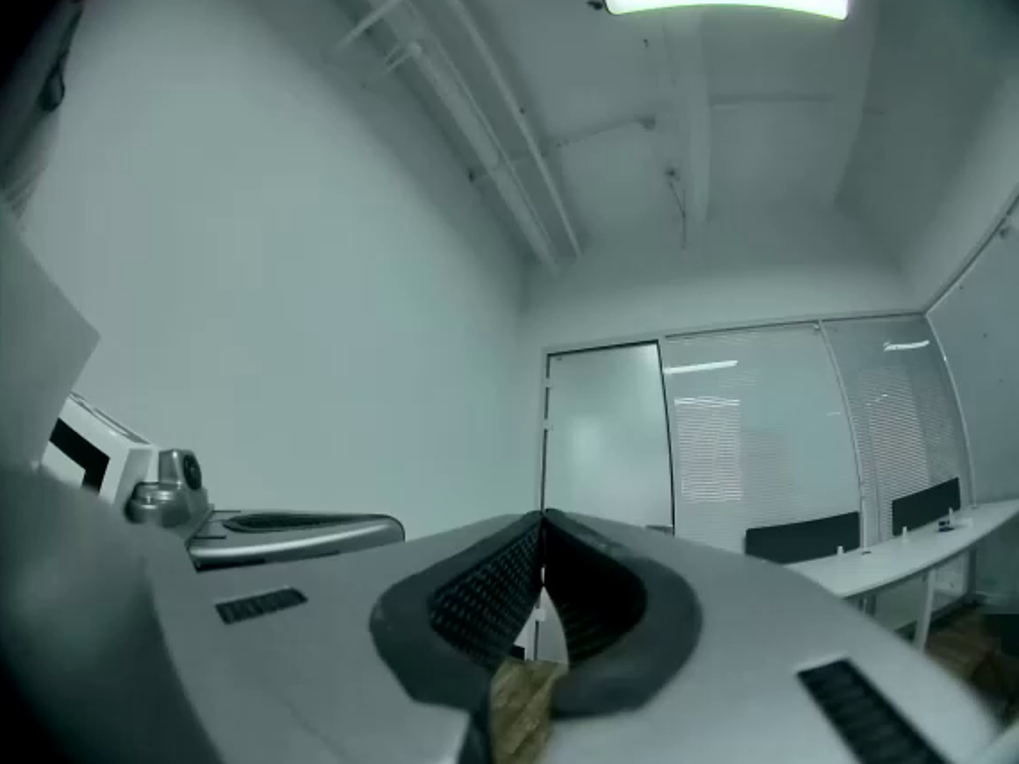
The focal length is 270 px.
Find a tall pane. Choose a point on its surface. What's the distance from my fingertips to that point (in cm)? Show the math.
Where the fingertips would meet: pixel (529, 503), depth ≈ 10.7 cm
Tall pane: pixel (607, 438), depth ≈ 187.2 cm
Ahead = object depth - fingertip depth = 187.2 - 10.7 = 176.5 cm
Right of the fingertips ≈ 44.6 cm
Down from the fingertips ≈ 38.4 cm
Straight-line distance = √(ahead² + right² + down²) = √(176.5² + 44.6² + 38.4²) = 186.1 cm
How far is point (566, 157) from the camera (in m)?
1.867
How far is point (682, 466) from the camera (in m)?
1.598
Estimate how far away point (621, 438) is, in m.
1.833
